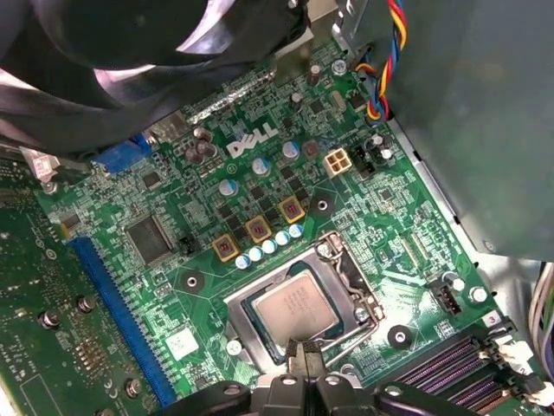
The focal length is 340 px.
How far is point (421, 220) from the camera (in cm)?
17.1
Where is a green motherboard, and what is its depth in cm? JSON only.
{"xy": [381, 208], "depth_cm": 17.2}
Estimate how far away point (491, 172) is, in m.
0.135
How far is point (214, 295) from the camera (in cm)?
17.1
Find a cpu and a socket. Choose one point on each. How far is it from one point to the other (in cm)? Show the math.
Cpu: pixel (299, 310), depth ≈ 16.4 cm
Socket: pixel (346, 268), depth ≈ 16.8 cm
Offset in the image plane ≈ 3.1 cm
Depth offset = 16.8 − 16.4 = 0.4 cm
Distance = √(offset in the image plane² + depth offset²) = √(3.1² + 0.4²) = 3.1 cm
